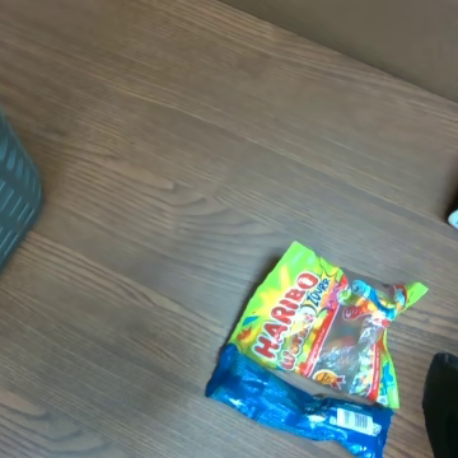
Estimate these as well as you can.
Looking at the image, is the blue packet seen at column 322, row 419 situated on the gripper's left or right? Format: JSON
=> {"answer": "right"}
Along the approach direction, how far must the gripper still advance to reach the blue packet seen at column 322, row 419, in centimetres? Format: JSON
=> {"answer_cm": 20.6}
